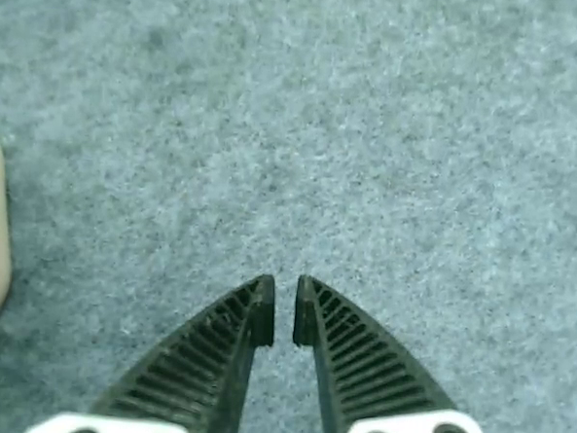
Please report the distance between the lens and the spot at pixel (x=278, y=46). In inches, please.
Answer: Close to 9.8 in.
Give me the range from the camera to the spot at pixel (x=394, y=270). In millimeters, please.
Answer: Roughly 238 mm from the viewpoint.
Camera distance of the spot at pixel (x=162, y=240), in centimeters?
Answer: Looks like 23.7 cm.
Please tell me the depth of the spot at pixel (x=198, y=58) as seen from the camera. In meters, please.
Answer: 0.246 m, roughly.
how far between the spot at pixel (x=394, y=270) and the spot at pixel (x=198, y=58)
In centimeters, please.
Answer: Close to 15.9 cm.
